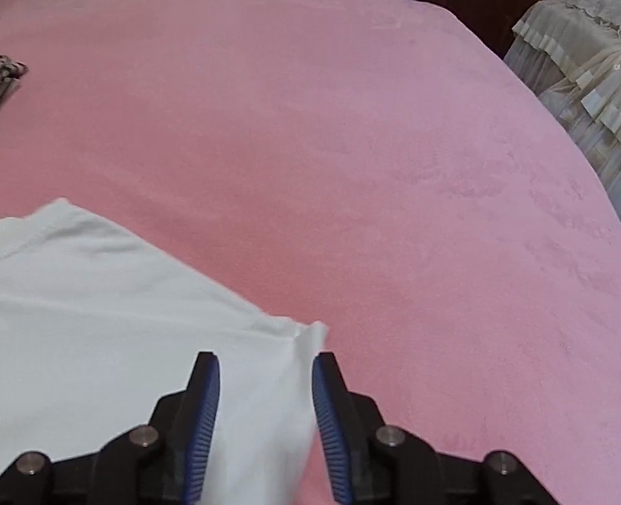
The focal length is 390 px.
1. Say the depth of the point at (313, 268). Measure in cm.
The depth is 24.9 centimeters.
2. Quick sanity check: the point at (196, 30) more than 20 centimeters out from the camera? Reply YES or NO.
YES.
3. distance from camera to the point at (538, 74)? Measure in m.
Estimated at 1.247 meters.
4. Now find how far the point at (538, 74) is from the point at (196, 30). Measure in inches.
I get 54.8 inches.
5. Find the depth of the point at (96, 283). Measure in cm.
It's 20.3 centimeters away.
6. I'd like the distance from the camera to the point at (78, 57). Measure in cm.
42.8 centimeters, roughly.
